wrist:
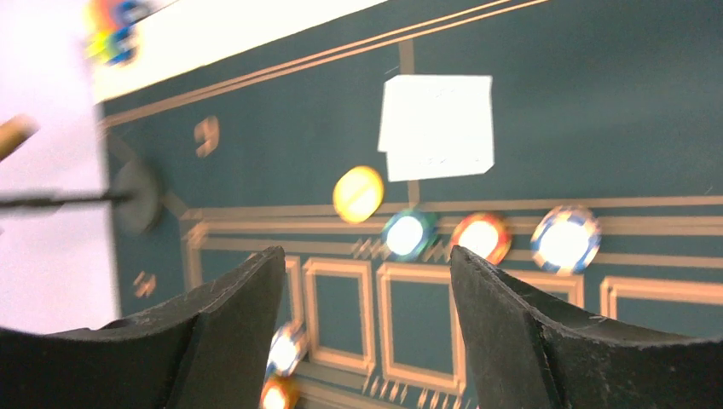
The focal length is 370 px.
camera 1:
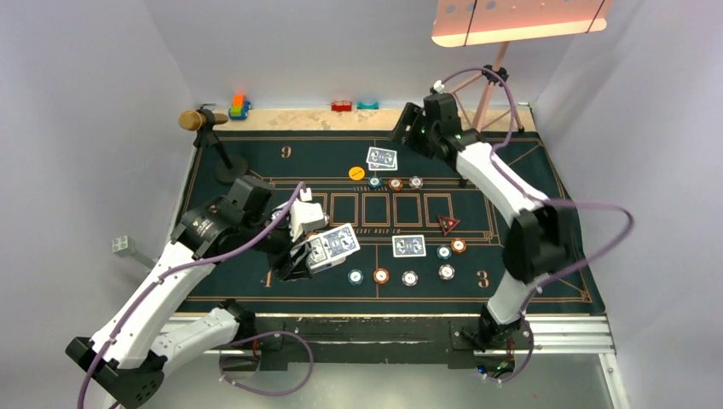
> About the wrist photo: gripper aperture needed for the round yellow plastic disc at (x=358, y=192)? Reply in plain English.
About 0.058 metres, judging by the image.
